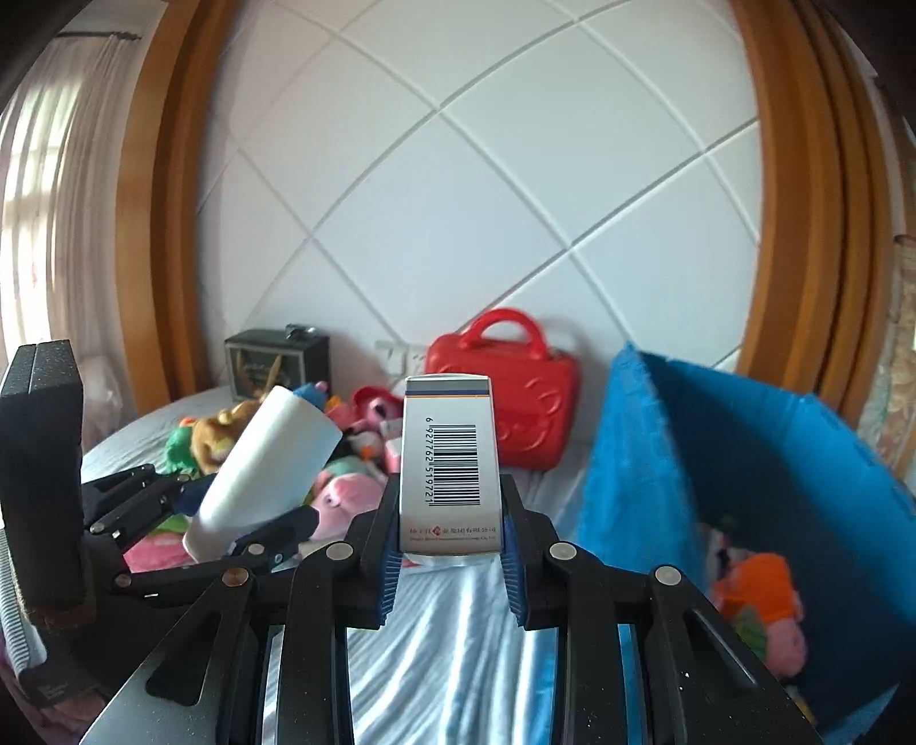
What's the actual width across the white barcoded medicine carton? 32 millimetres
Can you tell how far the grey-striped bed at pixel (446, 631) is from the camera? 345 millimetres
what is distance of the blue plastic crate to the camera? 462 millimetres
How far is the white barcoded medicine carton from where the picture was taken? 112 millimetres
